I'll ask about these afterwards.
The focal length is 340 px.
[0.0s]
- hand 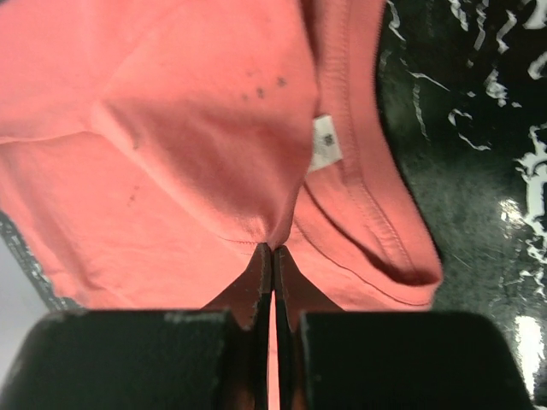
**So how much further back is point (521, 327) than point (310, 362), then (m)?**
Roughly 0.148 m

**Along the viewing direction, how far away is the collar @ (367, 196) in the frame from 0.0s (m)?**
Roughly 0.189 m

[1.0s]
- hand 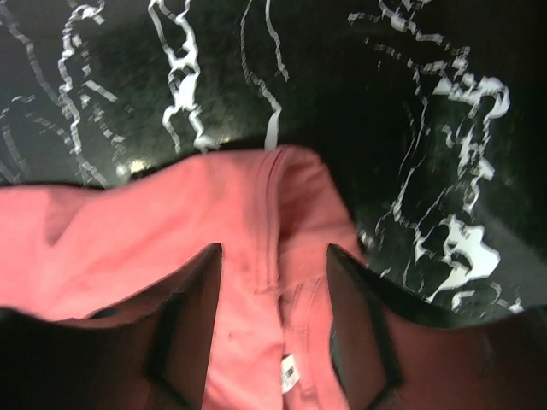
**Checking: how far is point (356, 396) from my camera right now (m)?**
Roughly 0.089 m

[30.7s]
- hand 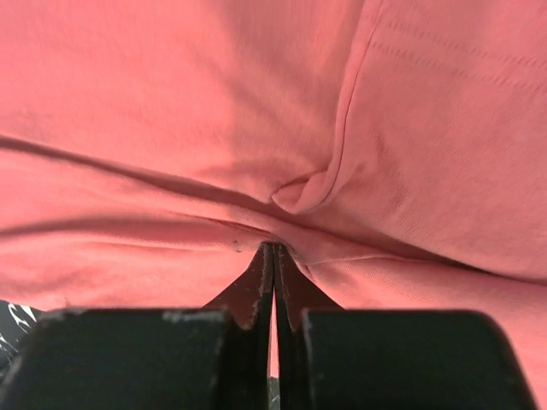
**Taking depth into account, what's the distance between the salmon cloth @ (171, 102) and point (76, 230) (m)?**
Roughly 0.097 m

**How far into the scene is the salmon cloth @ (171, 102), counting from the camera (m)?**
Roughly 0.133 m

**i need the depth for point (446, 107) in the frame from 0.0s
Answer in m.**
Roughly 0.153 m

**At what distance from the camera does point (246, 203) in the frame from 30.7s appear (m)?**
Roughly 0.148 m

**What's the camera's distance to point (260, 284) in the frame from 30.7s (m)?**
Roughly 0.098 m

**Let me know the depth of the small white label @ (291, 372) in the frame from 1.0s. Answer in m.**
Roughly 0.222 m

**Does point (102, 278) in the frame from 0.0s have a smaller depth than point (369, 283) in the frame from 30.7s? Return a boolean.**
False

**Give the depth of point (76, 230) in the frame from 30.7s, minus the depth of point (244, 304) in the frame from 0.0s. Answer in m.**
0.096 m

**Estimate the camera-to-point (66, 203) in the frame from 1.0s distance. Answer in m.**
Roughly 0.199 m

